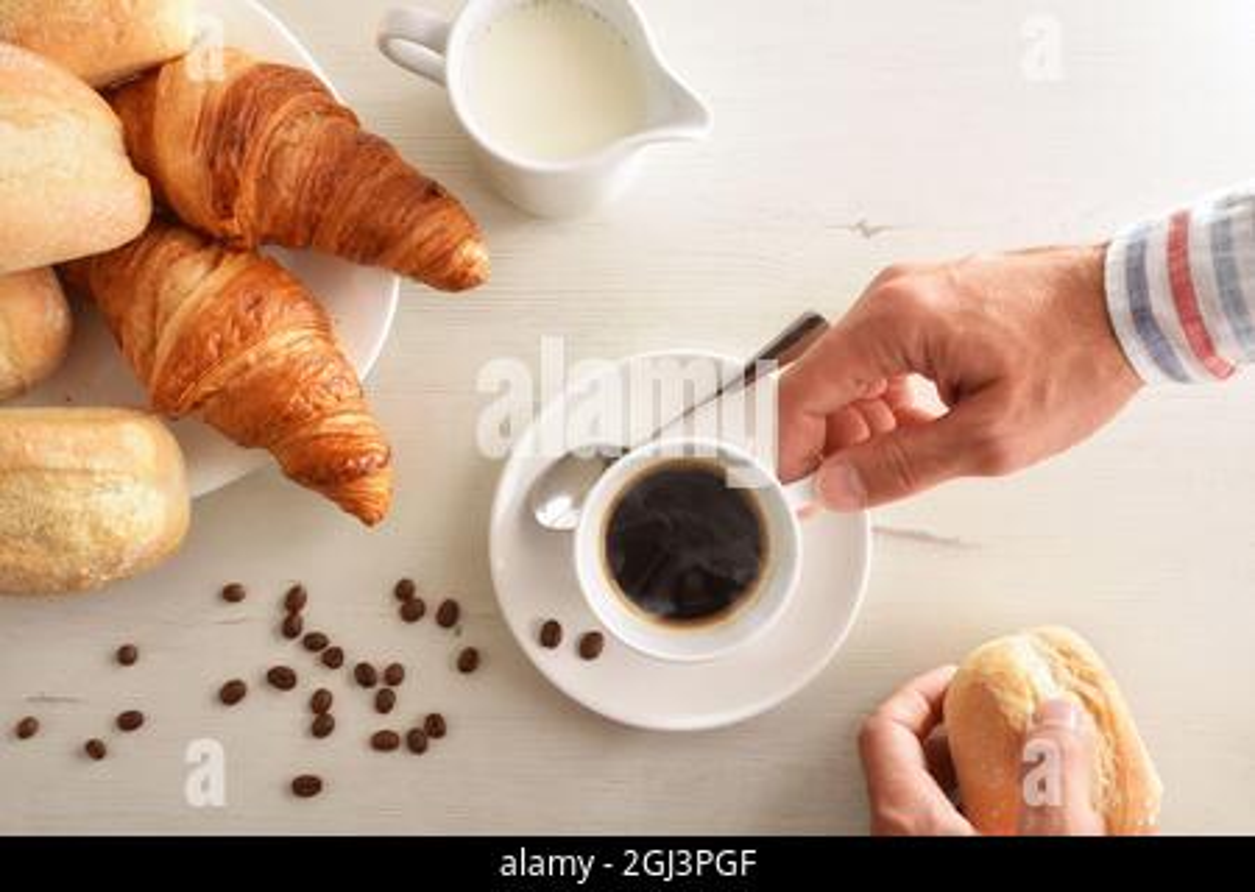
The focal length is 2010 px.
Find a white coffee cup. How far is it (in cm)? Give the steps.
Position in the image: (754, 603)
Opposite edges: (584, 595), (812, 508)
Size in the image = sqrt((812 - 584)^2 + (595 - 508)^2) = 244 px
Actual size ≈ 9.2 cm
Distance from the camera = focal length * actual size / size in the image = 2010 * 9.2 / 244 = 75.8 cm
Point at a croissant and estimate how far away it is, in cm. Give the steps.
Position in the image: (291, 171)
Opposite edges: (118, 90), (486, 260)
Size in the image = sqrt((486 - 118)^2 + (260 - 90)^2) = 405 px
Actual size ≈ 14.9 cm
Distance from the camera = focal length * actual size / size in the image = 2010 * 14.9 / 405 = 73.9 cm
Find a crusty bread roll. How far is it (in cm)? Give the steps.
Position in the image: (1008, 720)
Opposite edges: (957, 673), (1158, 804)
Size in the image = sqrt((1158 - 957)^2 + (804 - 673)^2) = 240 px
Actual size ≈ 9.1 cm
Distance from the camera = focal length * actual size / size in the image = 2010 * 9.1 / 240 = 76.2 cm
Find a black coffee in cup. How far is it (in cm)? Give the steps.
Position in the image: (684, 542)
Opposite edges: (640, 475), (732, 611)
Size in the image = sqrt((732 - 640)^2 + (611 - 475)^2) = 164 px
Actual size ≈ 6.3 cm
Distance from the camera = focal length * actual size / size in the image = 2010 * 6.3 / 164 = 77.2 cm
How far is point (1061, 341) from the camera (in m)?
0.714
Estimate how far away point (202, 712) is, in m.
0.803
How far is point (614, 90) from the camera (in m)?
0.759
